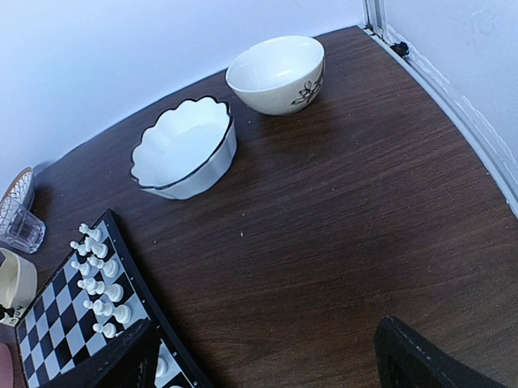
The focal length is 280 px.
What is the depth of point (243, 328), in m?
0.209
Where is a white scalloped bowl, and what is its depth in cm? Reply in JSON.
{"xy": [184, 153], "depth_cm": 33.7}
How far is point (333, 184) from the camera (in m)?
0.254
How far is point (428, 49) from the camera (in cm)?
32.1
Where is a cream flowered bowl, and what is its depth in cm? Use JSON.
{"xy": [277, 73], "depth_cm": 33.4}
